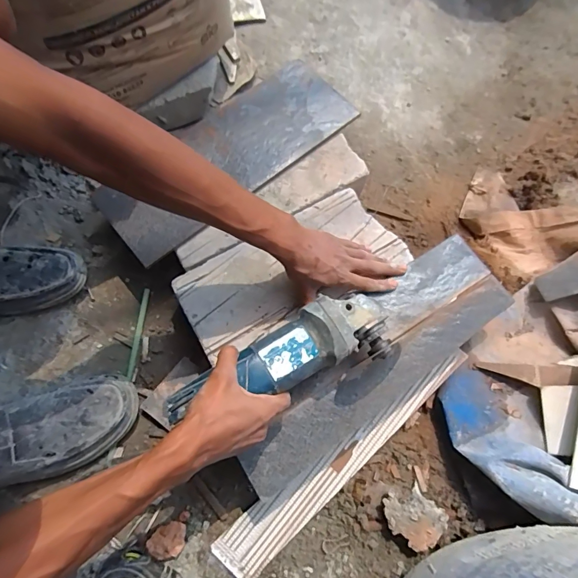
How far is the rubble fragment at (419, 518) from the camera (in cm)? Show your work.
Opposite edges: (387, 494), (438, 540)
Physical span ≈ 8.4 cm
Apparent span = sqrt((438 - 387)^2 + (540 - 494)^2) = 69 px
Focal length ≈ 400 px
Distance = focal length * physical span / apparent span = 400 * 8.4 / 69 = 48.7 cm
